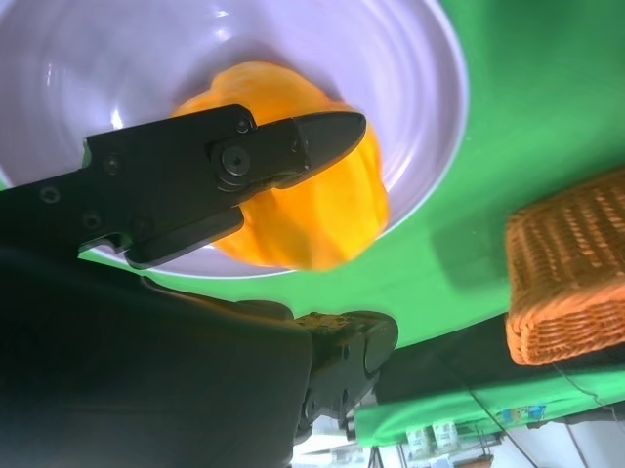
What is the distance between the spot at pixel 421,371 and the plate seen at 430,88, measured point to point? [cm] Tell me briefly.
Approximately 75 centimetres.

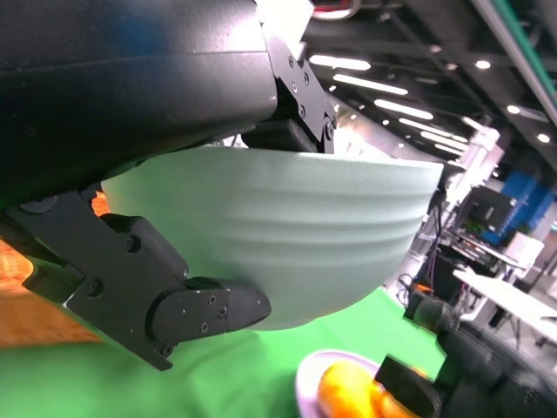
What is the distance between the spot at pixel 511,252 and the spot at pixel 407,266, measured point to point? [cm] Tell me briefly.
Approximately 242 centimetres.

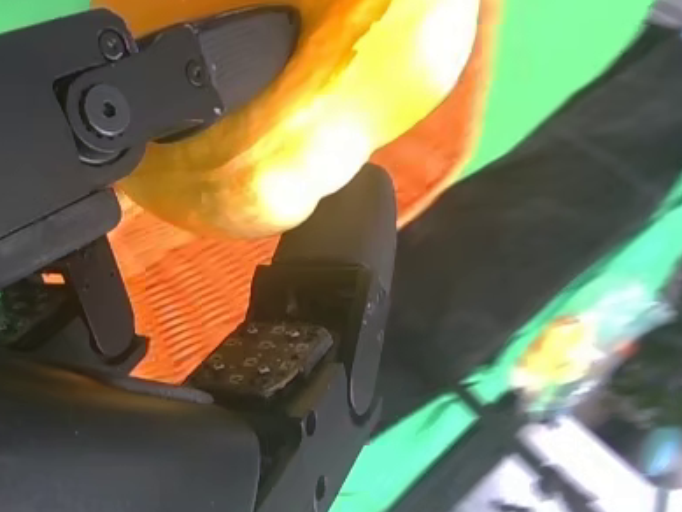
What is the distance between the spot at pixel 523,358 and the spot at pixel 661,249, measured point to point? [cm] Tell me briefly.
Approximately 33 centimetres.

